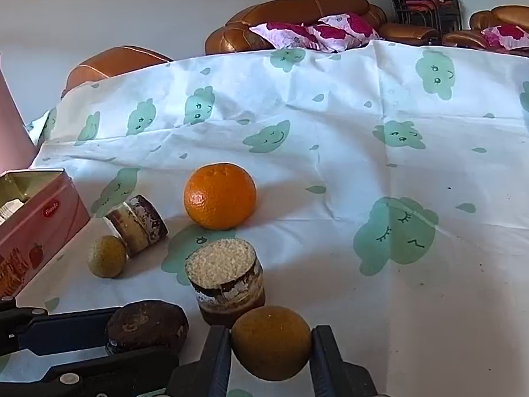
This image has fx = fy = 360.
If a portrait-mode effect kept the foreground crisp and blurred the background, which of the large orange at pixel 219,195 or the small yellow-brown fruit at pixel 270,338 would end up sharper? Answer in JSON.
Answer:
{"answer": "the small yellow-brown fruit"}
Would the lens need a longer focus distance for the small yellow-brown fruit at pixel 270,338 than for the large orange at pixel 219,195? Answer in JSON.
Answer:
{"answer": "no"}
